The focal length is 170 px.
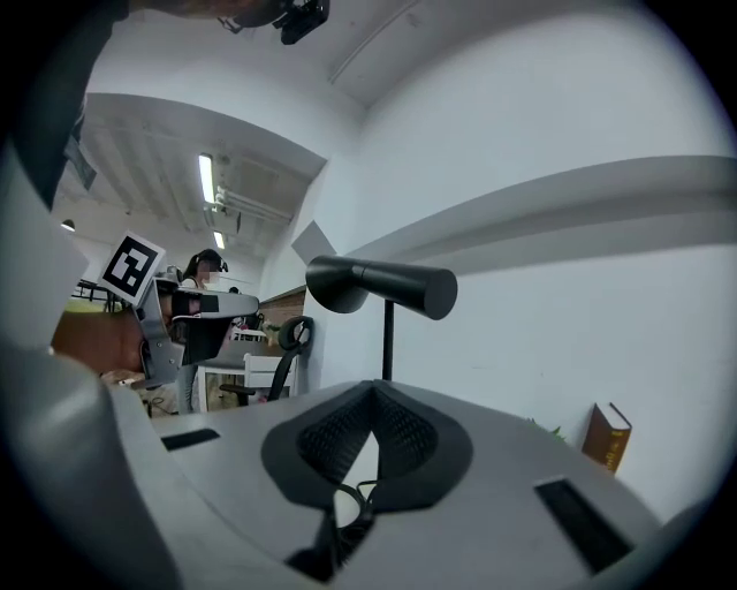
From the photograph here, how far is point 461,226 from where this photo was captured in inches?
19.88

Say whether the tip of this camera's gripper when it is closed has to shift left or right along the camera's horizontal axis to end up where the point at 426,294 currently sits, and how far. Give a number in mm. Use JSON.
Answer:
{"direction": "right", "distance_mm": 56}

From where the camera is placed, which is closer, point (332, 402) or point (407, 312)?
point (332, 402)

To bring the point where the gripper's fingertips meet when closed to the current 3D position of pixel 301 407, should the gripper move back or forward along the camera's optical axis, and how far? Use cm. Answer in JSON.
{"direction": "back", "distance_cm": 3.7}

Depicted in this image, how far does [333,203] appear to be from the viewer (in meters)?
0.855

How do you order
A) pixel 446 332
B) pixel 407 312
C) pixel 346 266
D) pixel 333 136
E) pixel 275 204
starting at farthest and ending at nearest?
pixel 275 204, pixel 333 136, pixel 407 312, pixel 446 332, pixel 346 266

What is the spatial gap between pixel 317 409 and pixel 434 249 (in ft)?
2.156

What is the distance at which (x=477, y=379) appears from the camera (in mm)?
424

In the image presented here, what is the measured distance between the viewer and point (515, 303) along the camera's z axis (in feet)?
1.298

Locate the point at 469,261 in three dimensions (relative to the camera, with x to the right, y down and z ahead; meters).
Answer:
(0.323, -0.106, 0.521)

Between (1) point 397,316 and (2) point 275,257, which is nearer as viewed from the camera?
(1) point 397,316

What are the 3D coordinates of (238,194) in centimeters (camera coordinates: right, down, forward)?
(-226.2, -170.7, 233.2)

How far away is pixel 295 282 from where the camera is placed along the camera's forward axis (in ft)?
5.051

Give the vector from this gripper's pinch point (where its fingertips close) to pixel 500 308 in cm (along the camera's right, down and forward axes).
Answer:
(37.3, -1.1, 31.8)

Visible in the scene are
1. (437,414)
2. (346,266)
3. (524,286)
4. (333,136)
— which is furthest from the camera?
(333,136)

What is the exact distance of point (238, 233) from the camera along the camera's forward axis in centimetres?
342.7

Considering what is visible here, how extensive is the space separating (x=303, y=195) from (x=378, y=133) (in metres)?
2.056

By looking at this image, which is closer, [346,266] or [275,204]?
[346,266]

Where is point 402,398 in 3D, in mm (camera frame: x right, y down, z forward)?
(17, 56, 84)

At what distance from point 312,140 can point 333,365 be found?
1.324 metres

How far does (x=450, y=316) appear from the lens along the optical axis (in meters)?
0.534

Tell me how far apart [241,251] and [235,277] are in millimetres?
728

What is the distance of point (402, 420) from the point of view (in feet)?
0.255

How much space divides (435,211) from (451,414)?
515 mm

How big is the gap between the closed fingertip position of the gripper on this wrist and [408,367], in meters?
0.567

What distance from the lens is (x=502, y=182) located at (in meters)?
0.312

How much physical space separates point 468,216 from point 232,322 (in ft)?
1.969
